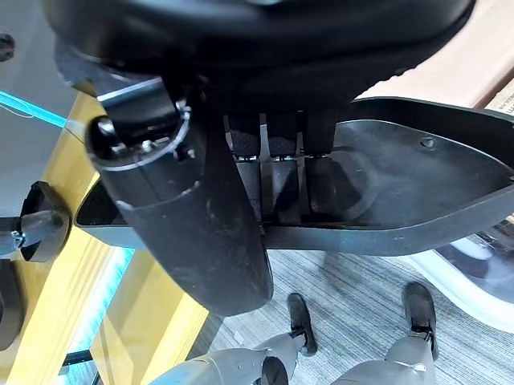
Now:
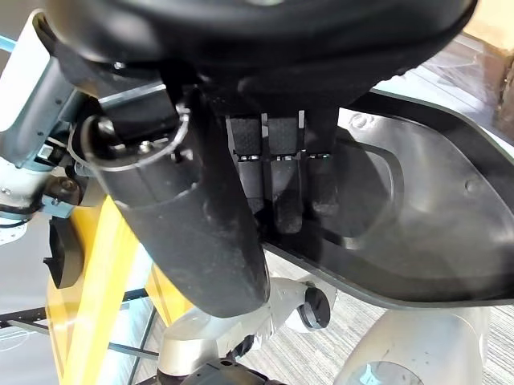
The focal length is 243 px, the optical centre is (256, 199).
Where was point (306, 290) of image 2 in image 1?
[263, 361]
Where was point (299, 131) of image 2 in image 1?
moved
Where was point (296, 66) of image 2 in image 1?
on the gripper
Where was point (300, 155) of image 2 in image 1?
moved
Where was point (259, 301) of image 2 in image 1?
on the gripper
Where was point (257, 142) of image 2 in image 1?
moved
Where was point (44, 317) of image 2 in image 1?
out of view
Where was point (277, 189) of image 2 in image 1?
moved
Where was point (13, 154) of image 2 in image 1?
out of view
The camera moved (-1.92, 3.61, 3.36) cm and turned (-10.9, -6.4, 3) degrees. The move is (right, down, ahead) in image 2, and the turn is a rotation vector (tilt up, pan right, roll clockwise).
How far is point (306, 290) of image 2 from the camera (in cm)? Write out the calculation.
Match in image 1: (263, 361)
Lens distortion: small
Corrected for the turn = (263, 361) rotated by (10.9, 6.4, -3) degrees = (295, 301)
Disparity in x = 295 - 306 = -11 px
Pixels from centre = 295 - 256 = 39 px
Depth = (focal length * move right - pixels from centre * move ahead) / disparity = (243 * (-1.92) - 39 * 3.36) / (-11) = (-466.56 - 131.04) / (-11) = -597.6 / (-11) = 54.3 cm
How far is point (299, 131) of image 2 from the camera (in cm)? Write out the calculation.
Match in image 1: it moved, so can't triangulate
Depth by eye ≈ 11.3 cm
